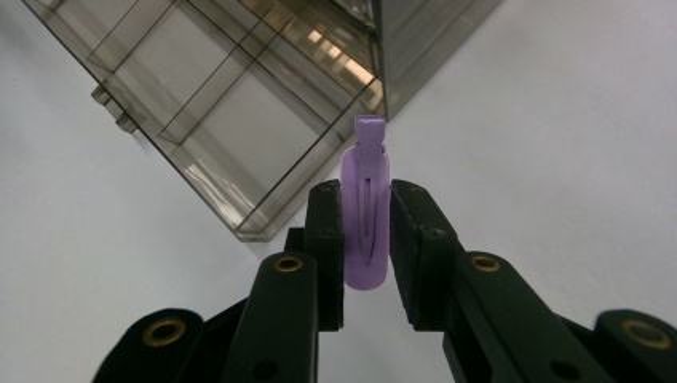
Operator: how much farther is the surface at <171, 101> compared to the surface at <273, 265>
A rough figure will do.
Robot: Around 0.13 metres.
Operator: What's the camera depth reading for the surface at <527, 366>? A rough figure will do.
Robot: Around 0.05 metres.
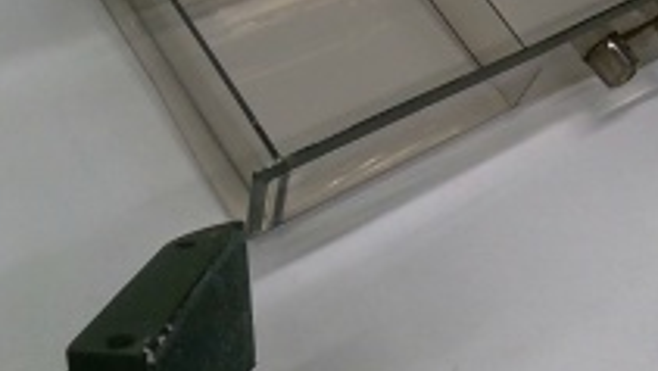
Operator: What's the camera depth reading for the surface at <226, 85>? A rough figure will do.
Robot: Around 0.14 metres.
